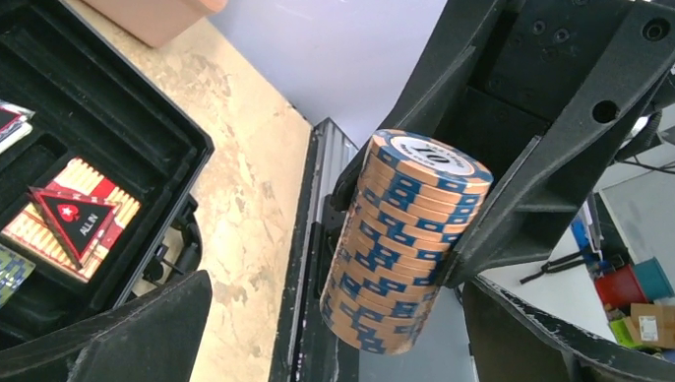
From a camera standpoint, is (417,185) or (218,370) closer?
(417,185)

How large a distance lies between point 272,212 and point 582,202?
468 mm

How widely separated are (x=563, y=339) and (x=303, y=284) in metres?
0.51

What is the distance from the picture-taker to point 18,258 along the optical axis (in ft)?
0.94

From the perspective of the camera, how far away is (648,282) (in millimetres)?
2219

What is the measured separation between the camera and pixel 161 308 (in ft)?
0.36

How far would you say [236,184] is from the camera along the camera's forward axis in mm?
563

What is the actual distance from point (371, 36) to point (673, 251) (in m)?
2.55

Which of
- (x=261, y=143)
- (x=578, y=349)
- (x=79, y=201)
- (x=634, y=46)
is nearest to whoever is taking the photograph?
(x=578, y=349)

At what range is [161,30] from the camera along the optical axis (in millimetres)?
514

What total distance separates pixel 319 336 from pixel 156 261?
24.9 cm

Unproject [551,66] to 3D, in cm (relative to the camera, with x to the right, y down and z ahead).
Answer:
(8.8, -5.1, 17.1)

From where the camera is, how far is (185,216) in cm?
42.0

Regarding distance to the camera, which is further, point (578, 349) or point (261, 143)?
point (261, 143)

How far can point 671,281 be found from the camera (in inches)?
88.89

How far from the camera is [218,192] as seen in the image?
52.8cm

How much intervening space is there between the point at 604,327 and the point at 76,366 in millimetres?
2660

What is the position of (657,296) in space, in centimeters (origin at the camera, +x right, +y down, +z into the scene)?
(173.5, 57.1, 217.5)

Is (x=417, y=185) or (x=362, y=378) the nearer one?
(x=417, y=185)

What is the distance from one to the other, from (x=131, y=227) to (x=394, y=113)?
0.31m

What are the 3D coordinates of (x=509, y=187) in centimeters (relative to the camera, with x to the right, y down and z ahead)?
(5.5, -0.1, 13.4)

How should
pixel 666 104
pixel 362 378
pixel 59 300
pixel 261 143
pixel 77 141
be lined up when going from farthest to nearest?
pixel 261 143
pixel 362 378
pixel 77 141
pixel 59 300
pixel 666 104

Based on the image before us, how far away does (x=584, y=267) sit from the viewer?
2.42m
